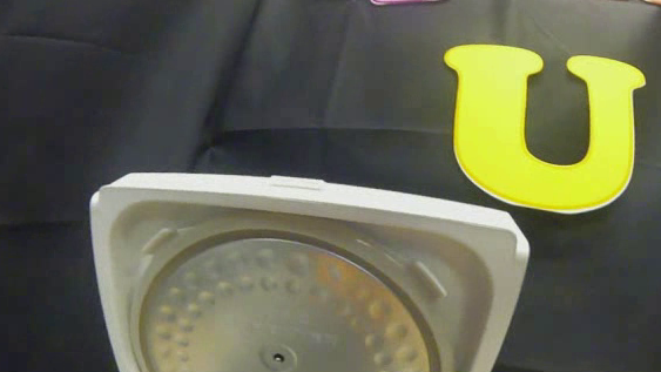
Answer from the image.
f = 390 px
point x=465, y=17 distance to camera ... 63.3 centimeters
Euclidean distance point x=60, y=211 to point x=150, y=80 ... 42.9 centimeters
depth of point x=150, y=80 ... 87.0 centimeters
